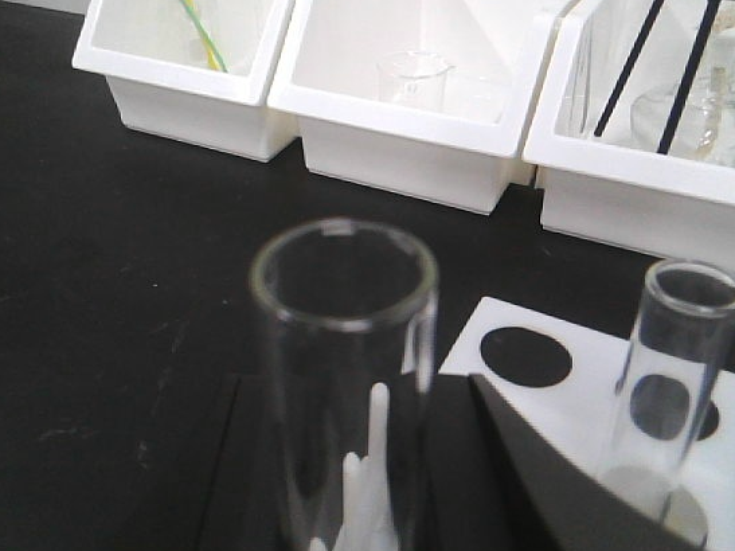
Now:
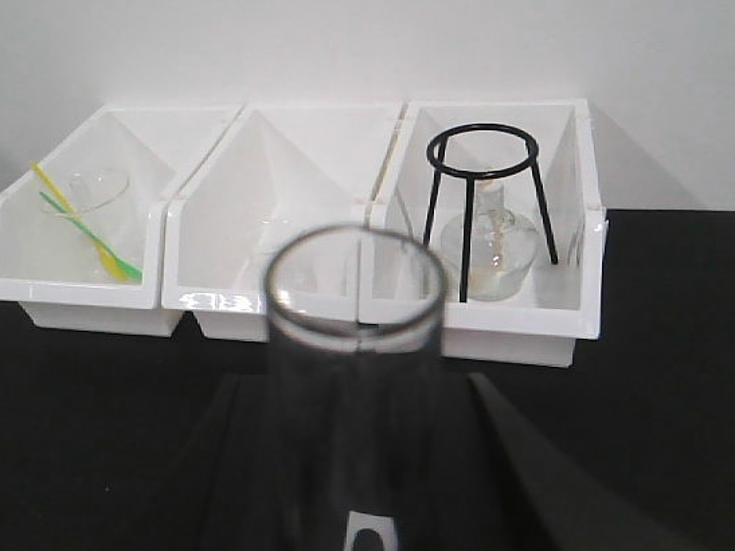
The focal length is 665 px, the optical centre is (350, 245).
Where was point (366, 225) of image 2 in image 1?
[552, 38]
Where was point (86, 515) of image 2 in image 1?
[123, 306]
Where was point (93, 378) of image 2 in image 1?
[170, 182]
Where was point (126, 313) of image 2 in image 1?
[224, 120]
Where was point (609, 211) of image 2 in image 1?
out of view
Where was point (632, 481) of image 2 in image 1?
out of view
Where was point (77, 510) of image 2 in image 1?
[114, 298]
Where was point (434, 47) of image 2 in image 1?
out of view
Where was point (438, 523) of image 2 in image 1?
on the gripper
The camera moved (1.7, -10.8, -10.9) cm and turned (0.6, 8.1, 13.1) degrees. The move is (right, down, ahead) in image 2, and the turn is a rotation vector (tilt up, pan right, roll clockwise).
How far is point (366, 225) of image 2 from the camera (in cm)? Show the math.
Match in image 1: (552, 38)
Lens distortion: small
Corrected for the turn = (552, 38) rotated by (-0.6, -8.1, -13.1) degrees = (404, 22)
Parallax in y = 22 − 225 = -203 px
Pixels from centre = 22 − 245 = -223 px
Depth = (focal length × move down − pixels from centre × move ahead) ÷ parallax = (665 × (-10.8) − (-223) × (-10.9)) ÷ (-203) = (-7182 − 2430.7) ÷ (-203) = -9612.7 ÷ (-203) = 47.4 cm
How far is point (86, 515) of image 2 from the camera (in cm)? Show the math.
Match in image 1: (123, 306)
Lens distortion: small
Corrected for the turn = (123, 306) rotated by (-0.6, -8.1, -13.1) degrees = (35, 381)
Parallax in y = 381 − 515 = -134 px
Pixels from centre = 381 − 245 = 136 px
Depth = (focal length × move down − pixels from centre × move ahead) ÷ parallax = (665 × (-10.8) − 136 × (-10.9)) ÷ (-134) = (-7182 − (-1482.4)) ÷ (-134) = -5699.6 ÷ (-134) = 42.5 cm
